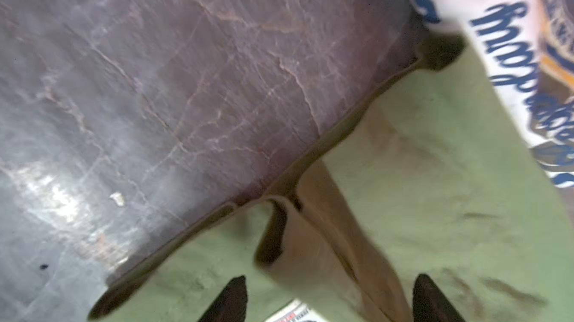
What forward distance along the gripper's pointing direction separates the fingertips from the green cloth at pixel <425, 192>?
The remaining forward travel before the fingers are even with the green cloth at pixel <425, 192> is 0.062 meters.
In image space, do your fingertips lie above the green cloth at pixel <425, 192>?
No.
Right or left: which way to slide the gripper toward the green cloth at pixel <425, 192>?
Aligning the TCP with the green cloth at pixel <425, 192> requires a shift to the right.
